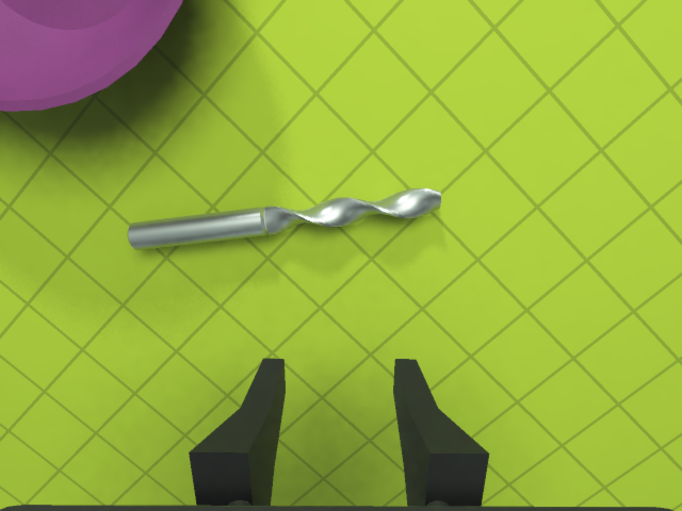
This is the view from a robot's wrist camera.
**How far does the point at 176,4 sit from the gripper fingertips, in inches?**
Around 4 inches, I'd say.

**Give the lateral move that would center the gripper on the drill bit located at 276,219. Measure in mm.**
Around 23 millimeters to the left.

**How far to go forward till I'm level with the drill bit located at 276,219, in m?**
Roughly 0.05 meters.

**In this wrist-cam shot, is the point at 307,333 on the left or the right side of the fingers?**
Looks like left.

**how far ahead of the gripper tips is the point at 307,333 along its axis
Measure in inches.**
Roughly 2 inches ahead of the tips.

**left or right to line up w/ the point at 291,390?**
From what I can see, left.

